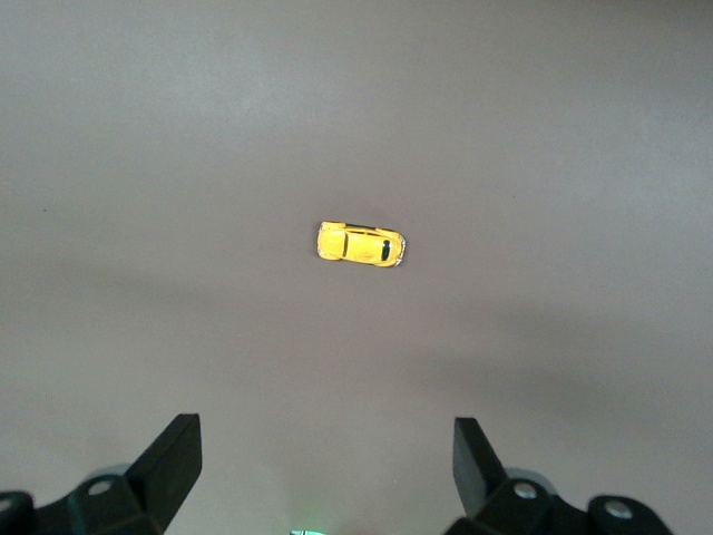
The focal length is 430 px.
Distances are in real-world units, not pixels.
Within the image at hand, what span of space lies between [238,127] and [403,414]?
441mm

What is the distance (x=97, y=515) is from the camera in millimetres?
97

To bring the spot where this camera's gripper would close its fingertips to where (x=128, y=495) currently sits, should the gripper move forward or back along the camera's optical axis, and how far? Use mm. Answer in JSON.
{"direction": "back", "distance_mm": 55}

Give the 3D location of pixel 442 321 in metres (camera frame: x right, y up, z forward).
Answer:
(0.110, -0.069, 0.571)

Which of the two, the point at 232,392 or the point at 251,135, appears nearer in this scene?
the point at 251,135

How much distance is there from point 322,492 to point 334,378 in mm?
187

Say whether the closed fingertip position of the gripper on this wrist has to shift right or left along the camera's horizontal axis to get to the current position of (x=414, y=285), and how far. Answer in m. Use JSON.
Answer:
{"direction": "right", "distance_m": 0.083}

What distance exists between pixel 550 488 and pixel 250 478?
1.441 feet

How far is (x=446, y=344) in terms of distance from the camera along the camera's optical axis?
1.895ft

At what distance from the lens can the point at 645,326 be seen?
0.553 metres

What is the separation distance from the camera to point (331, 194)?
0.548 metres

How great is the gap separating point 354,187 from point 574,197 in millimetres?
271

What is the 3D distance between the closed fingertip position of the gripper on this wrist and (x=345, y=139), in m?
0.430

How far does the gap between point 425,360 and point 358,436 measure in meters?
0.150

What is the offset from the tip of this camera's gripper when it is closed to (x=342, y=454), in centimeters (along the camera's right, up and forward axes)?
(-1.4, -20.9, 46.0)

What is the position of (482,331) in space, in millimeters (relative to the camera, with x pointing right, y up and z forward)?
(164, -83, 570)

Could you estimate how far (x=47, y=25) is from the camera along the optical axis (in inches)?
20.85

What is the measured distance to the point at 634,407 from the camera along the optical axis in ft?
1.890

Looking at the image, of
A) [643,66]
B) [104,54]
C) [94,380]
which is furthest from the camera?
[94,380]

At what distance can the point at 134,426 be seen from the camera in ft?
2.097

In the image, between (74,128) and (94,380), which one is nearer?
(74,128)

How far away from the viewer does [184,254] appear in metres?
0.577

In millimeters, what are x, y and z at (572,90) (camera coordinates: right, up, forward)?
(250, 210, 502)

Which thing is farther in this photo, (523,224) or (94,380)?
(94,380)

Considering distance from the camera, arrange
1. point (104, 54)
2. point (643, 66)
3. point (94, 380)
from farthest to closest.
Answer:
1. point (94, 380)
2. point (104, 54)
3. point (643, 66)

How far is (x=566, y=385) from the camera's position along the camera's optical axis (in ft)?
1.893

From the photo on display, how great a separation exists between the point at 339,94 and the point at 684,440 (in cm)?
64.7
